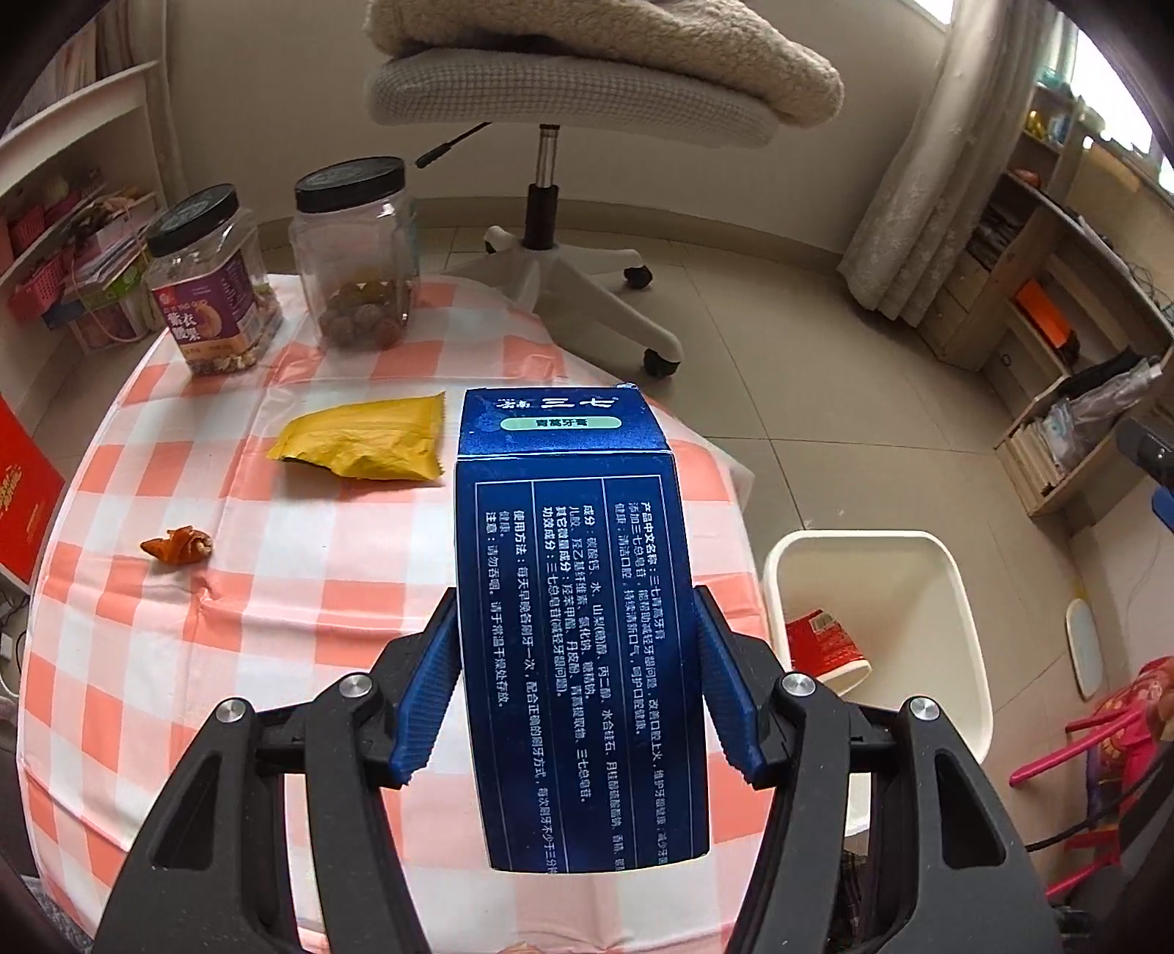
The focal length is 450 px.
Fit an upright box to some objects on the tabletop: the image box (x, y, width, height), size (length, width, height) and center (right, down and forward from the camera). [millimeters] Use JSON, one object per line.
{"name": "yellow snack packet", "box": [267, 394, 177, 87], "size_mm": [131, 66, 22], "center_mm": [-163, -24, 288]}

